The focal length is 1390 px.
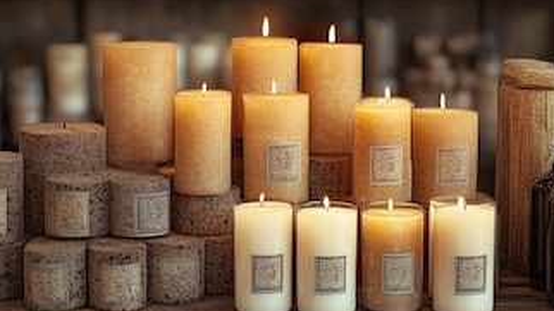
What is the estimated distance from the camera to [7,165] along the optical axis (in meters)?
1.50

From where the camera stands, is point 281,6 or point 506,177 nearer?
point 506,177

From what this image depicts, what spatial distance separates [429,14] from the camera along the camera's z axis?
3520 mm

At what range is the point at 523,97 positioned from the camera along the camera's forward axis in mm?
1604

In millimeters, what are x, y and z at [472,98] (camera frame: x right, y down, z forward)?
(466, -136, 3356)

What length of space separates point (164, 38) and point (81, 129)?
1901 mm

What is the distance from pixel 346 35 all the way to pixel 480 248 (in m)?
2.04

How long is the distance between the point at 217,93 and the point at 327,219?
229 mm

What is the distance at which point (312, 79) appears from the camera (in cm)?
166

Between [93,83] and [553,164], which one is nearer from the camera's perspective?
[553,164]

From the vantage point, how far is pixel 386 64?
3.42m

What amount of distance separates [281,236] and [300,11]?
2047 mm

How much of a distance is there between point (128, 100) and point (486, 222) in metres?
0.44

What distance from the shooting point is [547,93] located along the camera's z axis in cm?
159

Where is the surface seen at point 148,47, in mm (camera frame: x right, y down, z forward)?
(-149, -126, 1619)

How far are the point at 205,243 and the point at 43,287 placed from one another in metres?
0.19

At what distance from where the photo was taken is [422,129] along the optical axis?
158 centimetres

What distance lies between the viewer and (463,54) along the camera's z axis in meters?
3.48

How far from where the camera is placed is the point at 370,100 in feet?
5.31

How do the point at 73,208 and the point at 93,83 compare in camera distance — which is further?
the point at 93,83

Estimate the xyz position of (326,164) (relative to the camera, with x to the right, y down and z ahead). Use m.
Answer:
(0.06, 0.01, 1.63)
